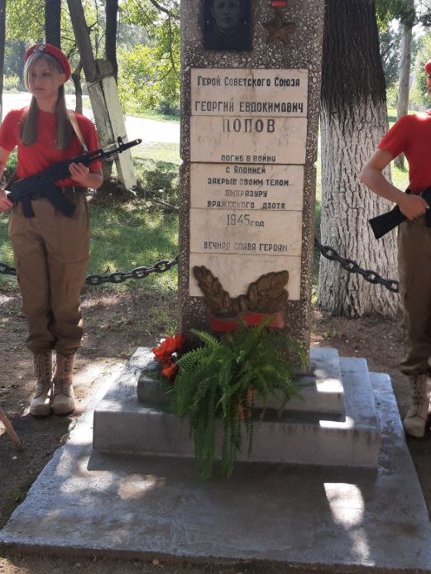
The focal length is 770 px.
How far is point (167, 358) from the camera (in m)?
4.18
